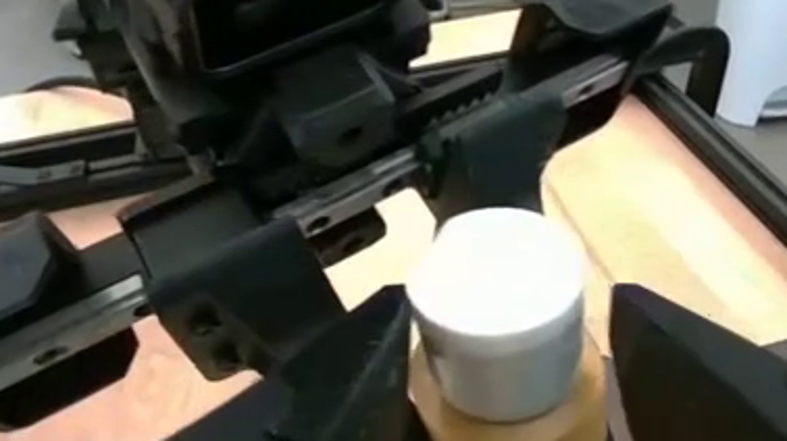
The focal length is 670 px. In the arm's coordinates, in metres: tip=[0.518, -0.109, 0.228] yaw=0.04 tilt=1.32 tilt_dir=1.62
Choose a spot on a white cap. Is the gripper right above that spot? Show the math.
White cap: at (494, 286)
Spot straight below the gripper: (511, 309)
Gap right in the picture ≈ -0.002 m
Gap up in the picture ≈ -0.010 m (measured parallel to the ground, though from here the point appears above the landing spot)
Picture right, in the arm's axes = (cos(yaw), sin(yaw)) = (cos(0.04), sin(0.04)) = (0.999, 0.040)
Picture up, in the arm's axes = (-sin(yaw), cos(yaw)) = (-0.040, 0.999)
Move = gap right · picture right + gap up · picture up = -0.002 · (0.999, 0.040) + (-0.010) · (-0.040, 0.999) = (-0.002, -0.010) m
Target = tip + move = (0.518, -0.109) + (-0.002, -0.010) = (0.516, -0.119) m
Distance to move = √((-0.002)² + (-0.010)²) = 0.010 m
Lined up (within 0.02 m)? 0.010 < 0.02, so yes
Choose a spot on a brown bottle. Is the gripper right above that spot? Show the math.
Brown bottle: at (509, 365)
Spot straight below the gripper: (511, 309)
Gap right in the picture ≈ -0.002 m
Gap up in the picture ≈ -0.017 m
Picture right, in the arm's axes = (cos(yaw), sin(yaw)) = (cos(0.04), sin(0.04)) = (0.999, 0.040)
Picture up, in the arm's axes = (-sin(yaw), cos(yaw)) = (-0.040, 0.999)
Move = gap right · picture right + gap up · picture up = -0.002 · (0.999, 0.040) + (-0.017) · (-0.040, 0.999) = (-0.001, -0.017) m
Target = tip + move = (0.518, -0.109) + (-0.001, -0.017) = (0.517, -0.126) m
Distance to move = √((-0.001)² + (-0.017)²) = 0.017 m
Lined up (within 0.02 m)? 0.017 < 0.02, so yes
